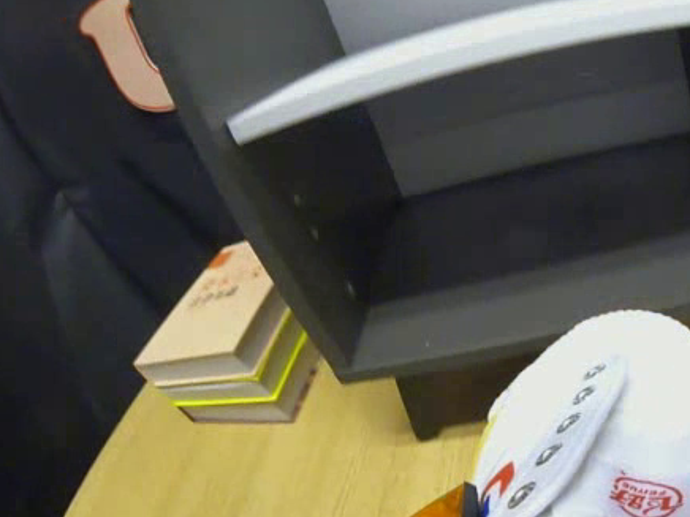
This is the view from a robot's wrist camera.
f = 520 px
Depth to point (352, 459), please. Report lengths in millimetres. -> roughly 450 mm
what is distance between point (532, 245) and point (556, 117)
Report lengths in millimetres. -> roughly 224 mm
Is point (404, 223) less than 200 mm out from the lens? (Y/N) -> N
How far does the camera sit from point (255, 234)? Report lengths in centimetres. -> roughly 32.7 cm
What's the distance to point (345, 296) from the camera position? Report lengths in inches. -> roughly 16.3 in
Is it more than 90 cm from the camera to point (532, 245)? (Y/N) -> N
